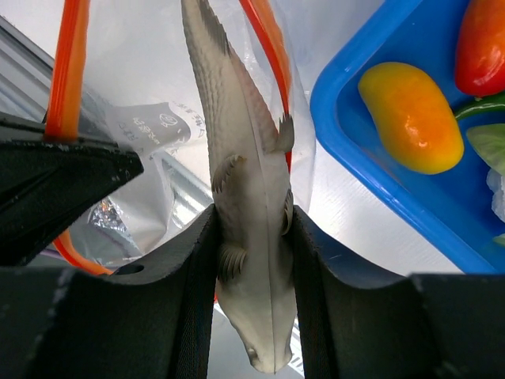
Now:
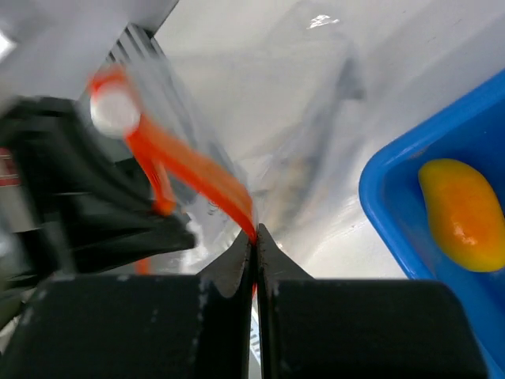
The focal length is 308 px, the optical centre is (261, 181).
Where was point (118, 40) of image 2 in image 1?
out of view
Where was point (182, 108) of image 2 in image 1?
hidden
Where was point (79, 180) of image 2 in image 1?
moved
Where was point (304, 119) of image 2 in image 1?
hidden
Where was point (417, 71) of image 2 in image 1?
out of view
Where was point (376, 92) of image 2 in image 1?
[287, 9]
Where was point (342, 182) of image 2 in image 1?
hidden
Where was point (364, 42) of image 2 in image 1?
out of view
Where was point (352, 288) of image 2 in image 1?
on the gripper
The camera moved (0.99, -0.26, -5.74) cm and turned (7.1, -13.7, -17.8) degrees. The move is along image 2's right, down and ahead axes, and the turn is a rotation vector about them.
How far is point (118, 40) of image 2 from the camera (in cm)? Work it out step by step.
Same point in image 1: out of view, so can't triangulate
Estimated depth ≈ 54.8 cm
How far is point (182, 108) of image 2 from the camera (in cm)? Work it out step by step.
Same point in image 1: hidden, so can't triangulate
Estimated depth ≈ 50.1 cm
